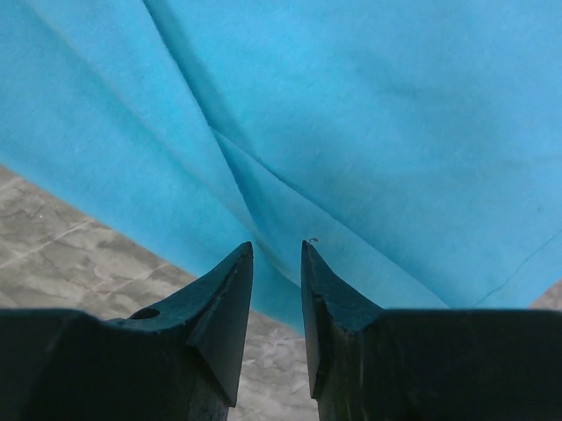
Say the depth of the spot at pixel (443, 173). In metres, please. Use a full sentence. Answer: The range from the camera to the spot at pixel (443, 173) is 0.176 metres.
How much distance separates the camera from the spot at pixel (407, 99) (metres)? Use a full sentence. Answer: The camera depth at the spot at pixel (407, 99) is 0.159 metres.
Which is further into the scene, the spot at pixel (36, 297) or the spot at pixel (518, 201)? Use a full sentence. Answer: Checking the spot at pixel (36, 297) against the spot at pixel (518, 201), the farther from the camera turns out to be the spot at pixel (518, 201).
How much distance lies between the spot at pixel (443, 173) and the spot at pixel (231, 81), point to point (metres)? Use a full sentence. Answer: The spot at pixel (443, 173) and the spot at pixel (231, 81) sit about 0.114 metres from each other.
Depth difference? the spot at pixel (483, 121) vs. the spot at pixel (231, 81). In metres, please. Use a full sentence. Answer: With the spot at pixel (231, 81) set to zero depth, the spot at pixel (483, 121) sits at 0.027 metres.
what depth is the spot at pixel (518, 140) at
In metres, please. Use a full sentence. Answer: In this image, the depth of the spot at pixel (518, 140) is roughly 0.177 metres.
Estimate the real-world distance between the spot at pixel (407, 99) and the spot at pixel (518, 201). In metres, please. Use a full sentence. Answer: Taking depth into account, the spot at pixel (407, 99) and the spot at pixel (518, 201) are 0.093 metres apart.
